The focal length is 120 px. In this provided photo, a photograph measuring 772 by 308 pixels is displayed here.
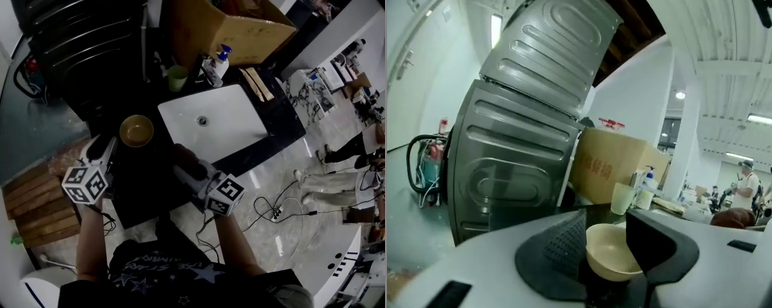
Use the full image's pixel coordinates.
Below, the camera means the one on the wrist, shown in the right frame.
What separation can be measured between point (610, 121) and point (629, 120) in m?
0.58

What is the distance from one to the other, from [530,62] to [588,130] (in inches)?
23.26

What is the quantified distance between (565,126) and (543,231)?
541 mm

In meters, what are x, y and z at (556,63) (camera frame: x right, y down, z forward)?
(-0.117, -0.403, 0.473)

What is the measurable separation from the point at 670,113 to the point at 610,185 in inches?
186.77

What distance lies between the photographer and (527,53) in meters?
0.40

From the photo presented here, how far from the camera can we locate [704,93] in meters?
1.54

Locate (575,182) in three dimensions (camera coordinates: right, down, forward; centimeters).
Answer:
(-3.7, 21.4, 92.2)

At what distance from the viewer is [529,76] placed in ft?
1.43

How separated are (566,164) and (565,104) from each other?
11.61 inches

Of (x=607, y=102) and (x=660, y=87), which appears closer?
(x=660, y=87)

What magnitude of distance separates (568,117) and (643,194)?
0.51m

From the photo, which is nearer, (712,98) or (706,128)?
(712,98)

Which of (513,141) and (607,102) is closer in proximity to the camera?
(513,141)

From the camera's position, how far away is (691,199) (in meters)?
1.18

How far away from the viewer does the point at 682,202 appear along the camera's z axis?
1.11m

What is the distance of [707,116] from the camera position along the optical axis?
2099 millimetres

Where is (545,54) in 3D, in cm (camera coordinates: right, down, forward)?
(-16.3, -42.2, 43.6)

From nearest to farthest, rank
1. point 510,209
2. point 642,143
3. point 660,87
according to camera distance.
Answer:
point 510,209 → point 642,143 → point 660,87

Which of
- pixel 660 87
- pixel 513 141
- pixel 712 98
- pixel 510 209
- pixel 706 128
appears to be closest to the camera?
pixel 510 209

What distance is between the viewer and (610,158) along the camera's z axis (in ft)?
2.23

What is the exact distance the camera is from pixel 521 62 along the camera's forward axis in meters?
0.40

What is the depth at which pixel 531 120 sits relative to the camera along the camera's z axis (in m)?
0.49
